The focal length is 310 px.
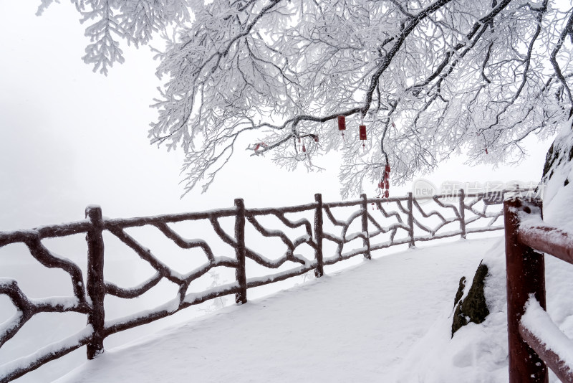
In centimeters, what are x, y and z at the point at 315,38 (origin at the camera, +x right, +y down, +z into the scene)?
(39, -204, 408)

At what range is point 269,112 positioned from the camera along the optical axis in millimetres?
5746

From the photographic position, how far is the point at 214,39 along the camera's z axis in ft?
11.6

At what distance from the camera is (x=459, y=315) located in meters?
2.05

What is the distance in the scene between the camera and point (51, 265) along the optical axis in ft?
9.23

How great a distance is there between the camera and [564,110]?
8195 millimetres

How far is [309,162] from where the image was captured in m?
7.69

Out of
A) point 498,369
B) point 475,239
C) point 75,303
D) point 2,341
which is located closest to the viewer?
point 498,369

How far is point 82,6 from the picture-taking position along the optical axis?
122 inches

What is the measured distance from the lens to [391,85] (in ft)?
17.1

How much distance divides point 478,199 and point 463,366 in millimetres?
9895

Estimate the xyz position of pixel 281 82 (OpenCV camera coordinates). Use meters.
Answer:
(-0.07, -1.67, 4.70)

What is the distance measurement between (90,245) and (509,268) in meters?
3.37

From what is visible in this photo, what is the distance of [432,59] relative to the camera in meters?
4.18

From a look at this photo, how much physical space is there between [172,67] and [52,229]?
2160 mm

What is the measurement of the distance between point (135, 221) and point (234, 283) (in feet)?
5.53

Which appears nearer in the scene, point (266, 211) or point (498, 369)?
point (498, 369)

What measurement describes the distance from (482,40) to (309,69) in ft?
10.6

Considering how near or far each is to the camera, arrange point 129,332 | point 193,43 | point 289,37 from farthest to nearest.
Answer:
1. point 129,332
2. point 289,37
3. point 193,43

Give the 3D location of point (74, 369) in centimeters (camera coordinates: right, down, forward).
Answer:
(-195, 164, 282)

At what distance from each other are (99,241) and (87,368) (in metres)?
1.16

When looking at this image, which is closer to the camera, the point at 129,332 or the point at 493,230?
the point at 493,230
